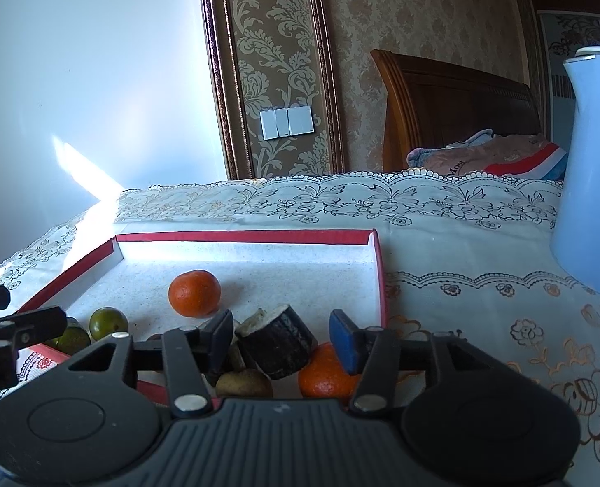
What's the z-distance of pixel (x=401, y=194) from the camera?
Roughly 46.4 cm from the viewpoint.
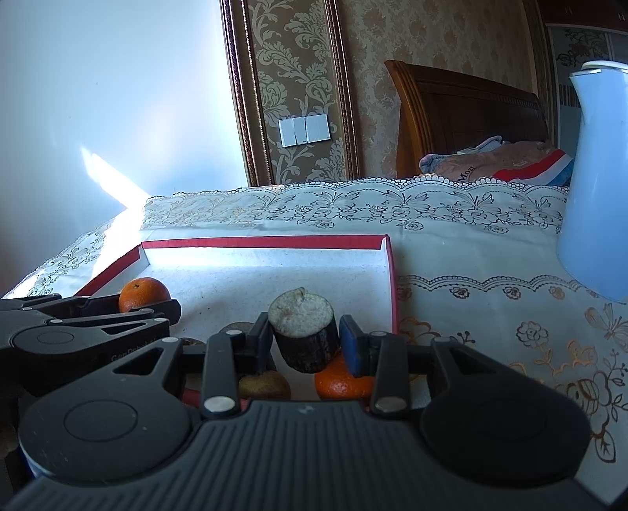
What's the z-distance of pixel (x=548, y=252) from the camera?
Roughly 25.7 cm from the viewpoint.
